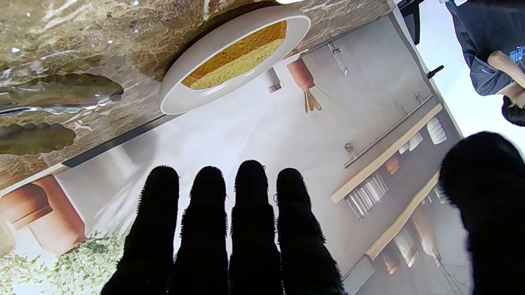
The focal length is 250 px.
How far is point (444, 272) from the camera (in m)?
0.936
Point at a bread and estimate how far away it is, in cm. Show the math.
Pixel: (240, 56)
Edges: (191, 88), (286, 29)
Size in pixels = sqrt((286 - 191)**2 + (88 - 29)**2) = 112 px
Physical size ~ 15.6 cm
Depth = focal length * physical size / size in pixels = 250 * 15.6 / 112 = 34.8 cm
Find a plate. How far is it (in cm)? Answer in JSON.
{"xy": [228, 30], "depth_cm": 26.8}
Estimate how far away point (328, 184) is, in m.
0.807
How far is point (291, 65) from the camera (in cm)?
84.1
